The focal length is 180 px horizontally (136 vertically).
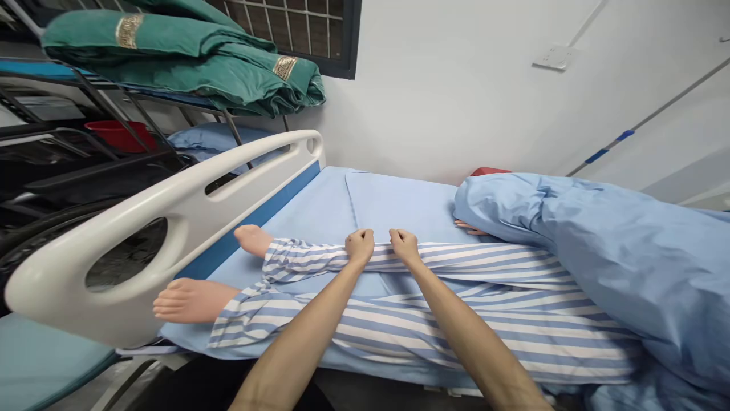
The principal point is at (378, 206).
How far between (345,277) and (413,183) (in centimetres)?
73.8

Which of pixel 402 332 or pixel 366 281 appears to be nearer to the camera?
pixel 402 332

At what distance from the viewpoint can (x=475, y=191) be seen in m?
0.631

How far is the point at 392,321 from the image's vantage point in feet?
1.073

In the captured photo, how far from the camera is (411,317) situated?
337 mm

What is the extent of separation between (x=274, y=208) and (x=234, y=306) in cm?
38.4

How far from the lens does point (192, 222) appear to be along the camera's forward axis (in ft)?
1.144

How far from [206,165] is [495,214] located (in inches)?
29.70

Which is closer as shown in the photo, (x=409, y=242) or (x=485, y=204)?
(x=409, y=242)

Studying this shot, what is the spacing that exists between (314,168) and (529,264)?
0.912 m

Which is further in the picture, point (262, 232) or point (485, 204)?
point (485, 204)

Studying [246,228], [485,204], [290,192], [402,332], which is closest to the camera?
[402,332]

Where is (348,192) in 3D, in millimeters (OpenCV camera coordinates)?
(-133, -80, 781)

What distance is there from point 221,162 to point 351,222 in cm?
40.0

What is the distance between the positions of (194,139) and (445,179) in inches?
66.80

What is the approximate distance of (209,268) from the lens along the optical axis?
41.5cm

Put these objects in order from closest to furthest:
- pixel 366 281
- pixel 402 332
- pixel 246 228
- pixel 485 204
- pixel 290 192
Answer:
pixel 402 332, pixel 246 228, pixel 366 281, pixel 485 204, pixel 290 192

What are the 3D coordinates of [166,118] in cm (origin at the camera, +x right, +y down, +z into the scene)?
(-151.3, -82.4, 126.3)

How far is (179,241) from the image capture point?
13.22 inches

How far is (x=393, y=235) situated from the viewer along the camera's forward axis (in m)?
0.424

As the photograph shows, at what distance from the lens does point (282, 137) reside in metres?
0.555

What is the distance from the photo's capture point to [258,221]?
1.767ft

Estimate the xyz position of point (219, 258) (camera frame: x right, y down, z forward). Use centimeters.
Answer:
(-39.0, 16.8, 43.4)
